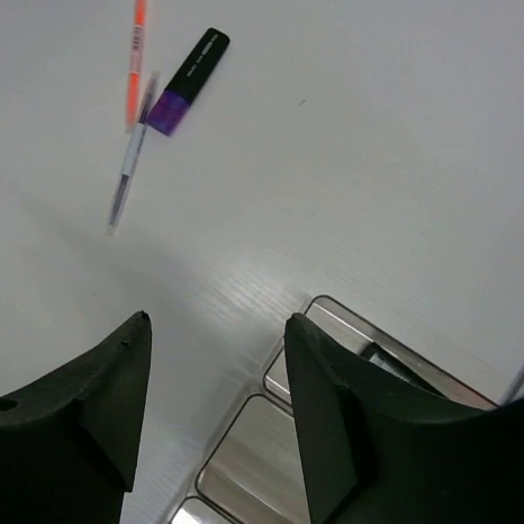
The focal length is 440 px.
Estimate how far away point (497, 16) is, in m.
0.39
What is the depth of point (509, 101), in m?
0.38
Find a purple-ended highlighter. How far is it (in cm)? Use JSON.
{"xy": [191, 75], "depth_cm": 38.6}
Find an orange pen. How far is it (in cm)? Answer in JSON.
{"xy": [139, 24], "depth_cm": 40.8}
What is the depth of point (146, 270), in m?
0.38
